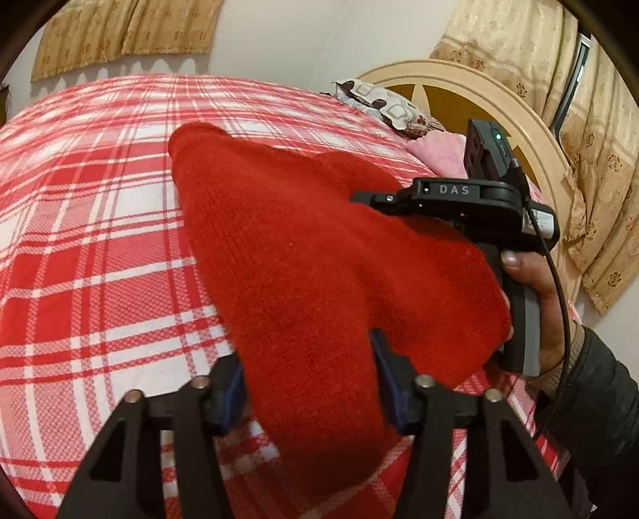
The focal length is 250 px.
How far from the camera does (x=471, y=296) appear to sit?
14.3 cm

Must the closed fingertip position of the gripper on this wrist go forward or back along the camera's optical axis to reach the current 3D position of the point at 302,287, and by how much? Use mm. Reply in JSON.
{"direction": "back", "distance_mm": 28}

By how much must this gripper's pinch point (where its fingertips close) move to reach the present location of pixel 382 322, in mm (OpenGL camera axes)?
(39, 7, -1)

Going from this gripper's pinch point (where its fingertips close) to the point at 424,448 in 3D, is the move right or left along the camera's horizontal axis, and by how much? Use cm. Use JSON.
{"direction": "right", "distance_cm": 3.0}

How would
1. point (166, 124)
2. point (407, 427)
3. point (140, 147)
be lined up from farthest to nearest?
point (166, 124)
point (140, 147)
point (407, 427)

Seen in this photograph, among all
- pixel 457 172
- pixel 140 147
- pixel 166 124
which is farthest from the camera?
pixel 457 172

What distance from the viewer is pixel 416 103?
0.927 metres

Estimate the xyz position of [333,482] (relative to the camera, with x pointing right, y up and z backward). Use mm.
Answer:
(9, -90, -77)

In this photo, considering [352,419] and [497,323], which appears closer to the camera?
[352,419]

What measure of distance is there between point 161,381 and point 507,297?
0.241 m

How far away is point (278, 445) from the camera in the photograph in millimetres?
83

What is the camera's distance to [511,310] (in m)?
0.151

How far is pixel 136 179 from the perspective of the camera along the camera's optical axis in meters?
0.173

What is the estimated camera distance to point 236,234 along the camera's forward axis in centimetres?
11.0

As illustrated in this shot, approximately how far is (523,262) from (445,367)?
0.335ft

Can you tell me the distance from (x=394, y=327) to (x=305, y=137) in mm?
360

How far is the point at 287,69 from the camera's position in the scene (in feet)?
4.977

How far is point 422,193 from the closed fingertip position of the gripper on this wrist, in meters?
0.115

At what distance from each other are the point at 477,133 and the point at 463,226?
0.324 ft

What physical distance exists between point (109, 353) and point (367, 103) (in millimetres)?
1076

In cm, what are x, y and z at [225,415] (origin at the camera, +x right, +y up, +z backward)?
(-2.9, -4.8, -6.8)

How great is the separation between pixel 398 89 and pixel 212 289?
4.601ft

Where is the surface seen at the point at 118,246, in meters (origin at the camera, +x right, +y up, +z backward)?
(-0.130, 0.018, -0.125)

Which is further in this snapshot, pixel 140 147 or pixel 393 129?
pixel 393 129

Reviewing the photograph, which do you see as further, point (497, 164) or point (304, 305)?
point (497, 164)

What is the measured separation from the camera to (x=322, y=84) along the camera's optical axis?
5.388 feet

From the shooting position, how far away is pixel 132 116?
0.275 meters
